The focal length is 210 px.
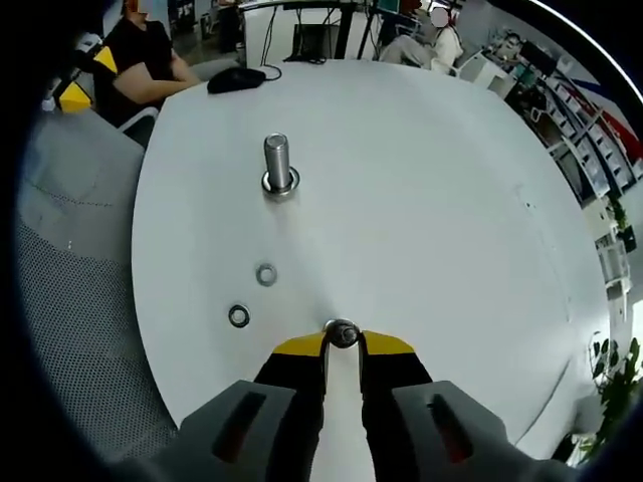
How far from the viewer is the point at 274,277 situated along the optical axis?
0.172 metres

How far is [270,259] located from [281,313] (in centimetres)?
4.8

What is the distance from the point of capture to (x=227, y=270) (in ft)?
0.552

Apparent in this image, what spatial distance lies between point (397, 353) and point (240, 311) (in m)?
0.130

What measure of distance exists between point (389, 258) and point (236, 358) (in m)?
0.162

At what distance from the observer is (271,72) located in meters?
0.314

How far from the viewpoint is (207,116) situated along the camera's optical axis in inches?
9.67

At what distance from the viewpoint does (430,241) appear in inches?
8.02

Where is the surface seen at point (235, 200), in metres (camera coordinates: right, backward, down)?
(-0.098, -0.195, -0.040)

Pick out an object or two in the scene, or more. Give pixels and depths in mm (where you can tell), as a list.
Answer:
- steel threaded stud (277,157): 152 mm
- white round table (432,201): 225 mm
- grey mesh chair (70,251)
- black mouse (236,78): 261 mm

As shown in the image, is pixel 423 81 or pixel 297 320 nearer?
pixel 297 320

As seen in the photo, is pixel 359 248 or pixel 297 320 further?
pixel 359 248

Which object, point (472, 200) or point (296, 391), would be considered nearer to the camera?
point (296, 391)

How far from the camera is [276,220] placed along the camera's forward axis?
0.631 ft

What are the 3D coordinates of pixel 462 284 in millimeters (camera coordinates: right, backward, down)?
(137, -189, 48)

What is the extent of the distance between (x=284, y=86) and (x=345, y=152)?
19.6cm

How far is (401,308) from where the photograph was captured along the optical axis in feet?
0.571

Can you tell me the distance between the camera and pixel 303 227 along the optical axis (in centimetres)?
19.3
